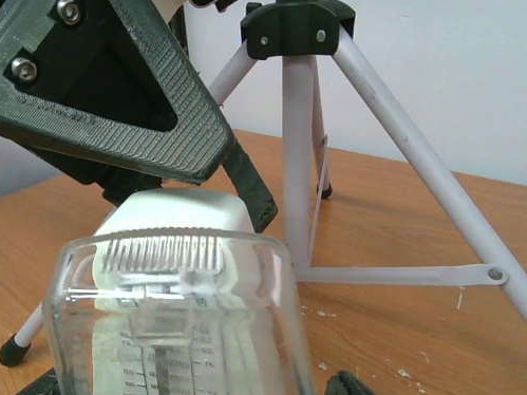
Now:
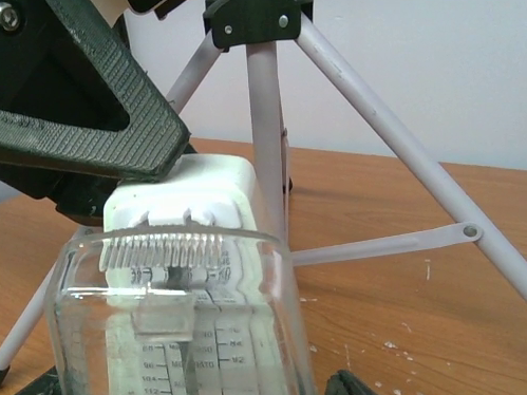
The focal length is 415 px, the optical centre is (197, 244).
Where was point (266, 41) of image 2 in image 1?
[302, 54]
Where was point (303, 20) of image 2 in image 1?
[342, 36]
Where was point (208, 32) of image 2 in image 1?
[244, 41]
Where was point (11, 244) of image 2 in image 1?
[50, 223]
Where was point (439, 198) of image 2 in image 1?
[466, 235]
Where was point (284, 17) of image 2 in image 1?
[322, 32]
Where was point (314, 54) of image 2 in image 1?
[349, 72]
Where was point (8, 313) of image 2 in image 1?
[38, 290]
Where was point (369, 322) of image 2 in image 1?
[385, 346]
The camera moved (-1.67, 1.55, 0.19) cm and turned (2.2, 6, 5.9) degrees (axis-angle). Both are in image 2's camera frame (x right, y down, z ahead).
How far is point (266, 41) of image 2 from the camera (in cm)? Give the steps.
In image 1: (302, 54)
Lens distortion: small
With the camera's turn undone = (302, 54) rotated by (-2.2, -6, -5.9) degrees = (237, 69)
Shift in x = 237 - 266 = -29 px
Pixels from centre = 237 - 197 = 40 px
Depth = (focal length × move right - pixels from centre × move ahead) / shift = (415 × (-1.67) - 40 × 0.19) / (-29) = (-693.05 - 7.6) / (-29) = -700.65 / (-29) = 24.2 cm
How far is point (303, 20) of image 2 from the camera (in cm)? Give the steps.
In image 1: (342, 36)
Lens distortion: small
With the camera's turn undone = (342, 36) rotated by (-2.2, -6, -5.9) degrees = (273, 50)
Shift in x = 273 - 303 = -30 px
Pixels from centre = 273 - 197 = 76 px
Depth = (focal length × move right - pixels from centre × move ahead) / shift = (415 × (-1.67) - 76 × 0.19) / (-30) = (-693.05 - 14.44) / (-30) = -707.49 / (-30) = 23.6 cm
